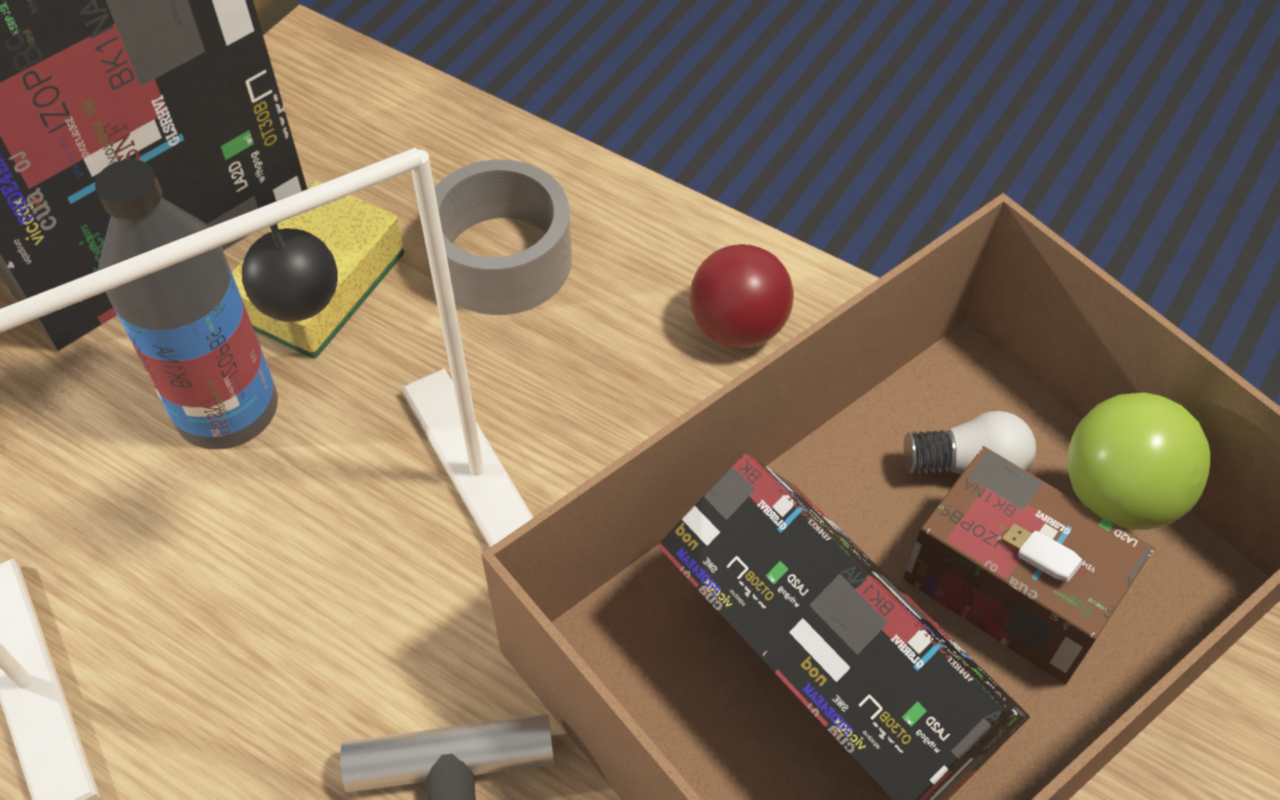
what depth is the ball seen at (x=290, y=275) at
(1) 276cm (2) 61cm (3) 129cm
2
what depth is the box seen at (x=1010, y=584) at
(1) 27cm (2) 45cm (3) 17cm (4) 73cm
4
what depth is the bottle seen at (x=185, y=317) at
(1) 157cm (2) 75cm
2
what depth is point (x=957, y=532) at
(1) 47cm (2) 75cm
2
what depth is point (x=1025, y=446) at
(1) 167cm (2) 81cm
2
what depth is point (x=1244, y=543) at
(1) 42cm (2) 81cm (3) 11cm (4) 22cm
2
